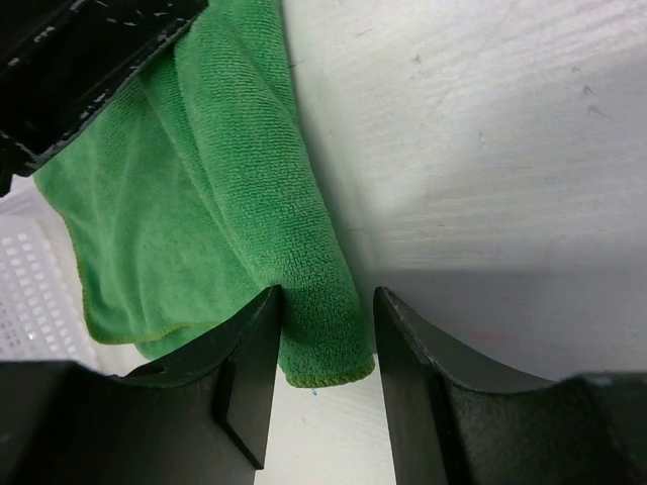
forward distance from the gripper tips along the gripper's pointing direction to the green towel at 185,194: 6.0 centimetres.
the green towel at 185,194 side relative to gripper (left/right): Left.
